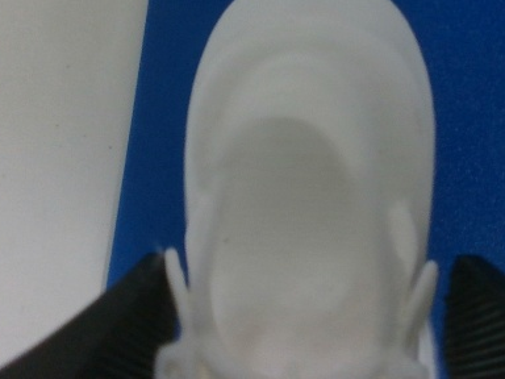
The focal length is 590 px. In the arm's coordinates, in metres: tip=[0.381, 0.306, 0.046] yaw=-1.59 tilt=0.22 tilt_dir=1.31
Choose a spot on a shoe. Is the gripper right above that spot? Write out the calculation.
Shoe: at (307, 169)
Spot straight below the gripper: (322, 252)
Error right in the picture ≈ -0.004 m
Error up in the picture ≈ 0.018 m
Picture right, in the arm's axes = (cos(yaw), sin(yaw)) = (cos(-1.59), sin(-1.59)) = (-0.019, -1.000)
Picture up, in the arm's axes = (-sin(yaw), cos(yaw)) = (1.000, -0.019)
Move = error right × picture right + error up × picture up = -0.004 × (-0.019, -1.000) + 0.018 × (1.000, -0.019) = (0.018, 0.004) m
Target = tip + move = (0.381, 0.306) + (0.018, 0.004) = (0.399, 0.310) m
Length of the move = √(0.018² + 0.004²) = 0.018 m
Lined up (within 0.02 m)? 0.018 < 0.02, so yes
